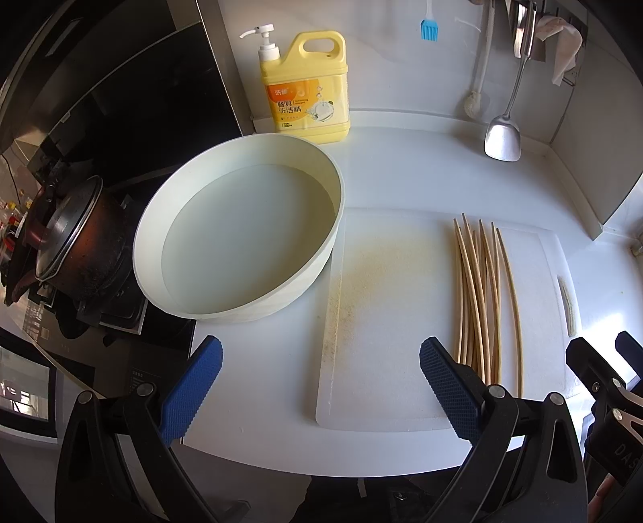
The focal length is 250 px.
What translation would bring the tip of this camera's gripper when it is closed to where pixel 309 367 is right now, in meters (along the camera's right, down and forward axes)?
(-0.013, 0.070, 0.116)

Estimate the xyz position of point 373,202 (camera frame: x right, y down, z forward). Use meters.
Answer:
(0.075, -0.095, 0.339)

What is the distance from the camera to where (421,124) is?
1.370 ft

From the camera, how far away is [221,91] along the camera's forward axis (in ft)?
1.03

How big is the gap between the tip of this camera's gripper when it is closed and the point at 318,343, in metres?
0.14

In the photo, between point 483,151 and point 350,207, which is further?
point 483,151

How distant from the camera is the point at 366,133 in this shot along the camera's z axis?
43.0 centimetres

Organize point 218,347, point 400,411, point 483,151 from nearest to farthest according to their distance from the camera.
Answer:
1. point 218,347
2. point 400,411
3. point 483,151

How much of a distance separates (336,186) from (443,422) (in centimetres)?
28.9

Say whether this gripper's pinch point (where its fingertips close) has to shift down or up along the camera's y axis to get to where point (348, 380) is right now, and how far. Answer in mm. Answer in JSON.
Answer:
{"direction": "down", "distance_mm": 77}

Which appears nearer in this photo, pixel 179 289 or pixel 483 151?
pixel 179 289

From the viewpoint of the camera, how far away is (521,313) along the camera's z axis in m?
0.23

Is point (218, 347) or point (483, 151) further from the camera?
point (483, 151)

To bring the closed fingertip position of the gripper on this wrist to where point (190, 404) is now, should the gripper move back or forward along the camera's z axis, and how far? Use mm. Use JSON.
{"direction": "back", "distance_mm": 59}

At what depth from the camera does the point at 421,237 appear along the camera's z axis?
0.30 meters

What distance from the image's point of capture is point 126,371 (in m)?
0.26

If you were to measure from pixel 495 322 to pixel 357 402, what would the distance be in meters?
0.18

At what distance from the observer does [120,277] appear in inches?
11.11

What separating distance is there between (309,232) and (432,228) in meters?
0.16

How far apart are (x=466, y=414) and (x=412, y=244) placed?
25.3 cm

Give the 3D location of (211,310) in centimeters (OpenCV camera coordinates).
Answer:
(-12.8, 4.8, 26.5)

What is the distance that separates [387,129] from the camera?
1.425ft

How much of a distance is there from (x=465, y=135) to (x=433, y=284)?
389 millimetres

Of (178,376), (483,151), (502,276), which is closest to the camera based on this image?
(178,376)

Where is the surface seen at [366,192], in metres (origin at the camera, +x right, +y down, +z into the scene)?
(0.066, -0.114, 0.351)

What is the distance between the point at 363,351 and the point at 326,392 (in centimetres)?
5.7

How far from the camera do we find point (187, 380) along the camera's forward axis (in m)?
0.07
